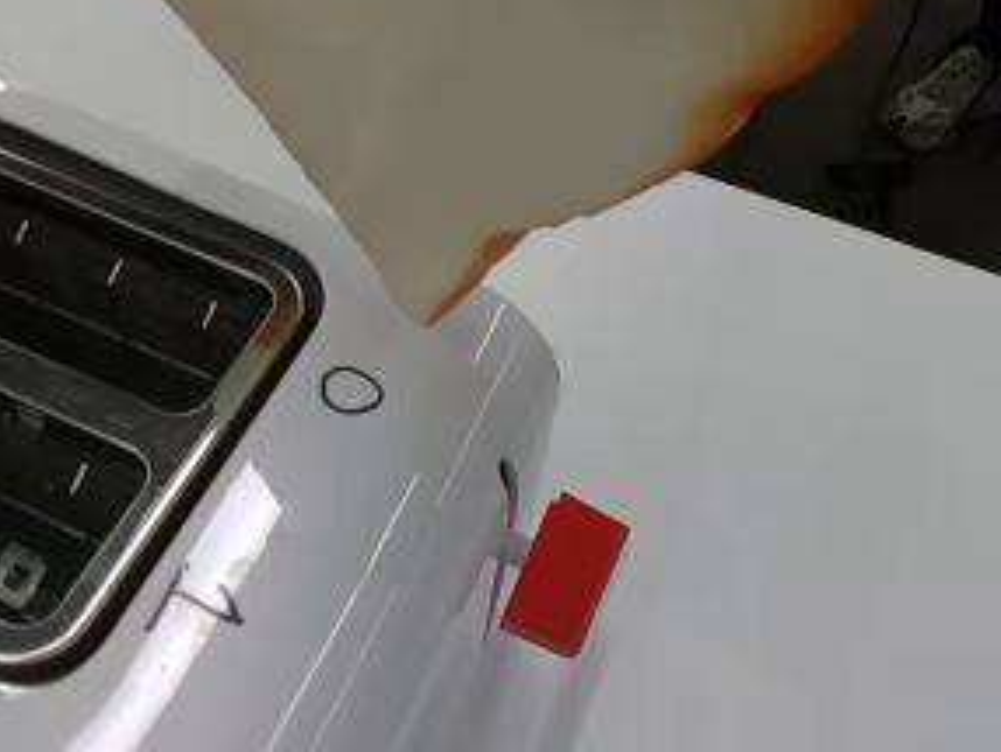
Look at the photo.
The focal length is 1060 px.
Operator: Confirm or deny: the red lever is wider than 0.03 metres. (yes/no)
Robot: no
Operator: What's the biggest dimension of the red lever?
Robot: 0.033 metres
